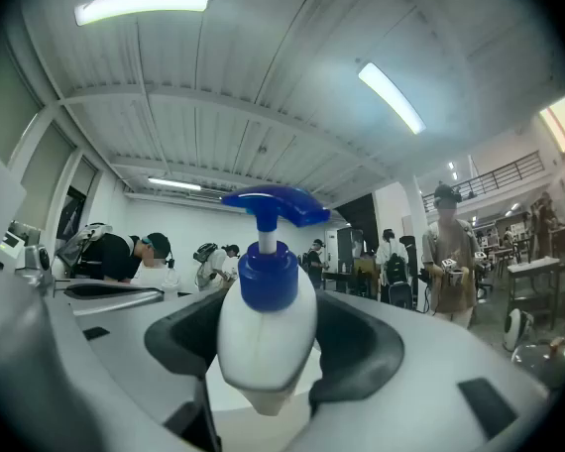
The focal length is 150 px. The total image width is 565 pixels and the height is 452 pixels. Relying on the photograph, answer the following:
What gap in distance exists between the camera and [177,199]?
3092 mm

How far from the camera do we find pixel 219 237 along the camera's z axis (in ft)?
12.51

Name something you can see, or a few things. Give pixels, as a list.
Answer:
- bottle [266,328]

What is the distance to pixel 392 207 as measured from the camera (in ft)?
10.69

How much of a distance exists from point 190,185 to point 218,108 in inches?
72.73

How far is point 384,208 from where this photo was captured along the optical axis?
3067mm

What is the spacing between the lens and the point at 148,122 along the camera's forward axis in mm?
1318

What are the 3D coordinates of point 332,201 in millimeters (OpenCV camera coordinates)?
(1330, -634, 3814)

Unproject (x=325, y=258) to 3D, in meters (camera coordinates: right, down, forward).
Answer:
(1.560, 1.171, 5.258)

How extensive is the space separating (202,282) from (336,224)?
477.0 cm

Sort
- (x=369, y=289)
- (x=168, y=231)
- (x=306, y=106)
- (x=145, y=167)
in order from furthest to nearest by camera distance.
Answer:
(x=168, y=231), (x=369, y=289), (x=145, y=167), (x=306, y=106)

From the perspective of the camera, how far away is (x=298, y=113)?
1.51 metres

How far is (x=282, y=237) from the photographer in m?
4.68

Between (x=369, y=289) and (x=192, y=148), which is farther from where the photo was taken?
(x=369, y=289)

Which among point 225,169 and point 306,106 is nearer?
point 306,106

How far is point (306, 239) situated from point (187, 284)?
12.584 feet

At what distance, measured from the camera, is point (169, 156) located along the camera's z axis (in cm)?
209.3

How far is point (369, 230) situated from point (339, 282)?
183.2 centimetres
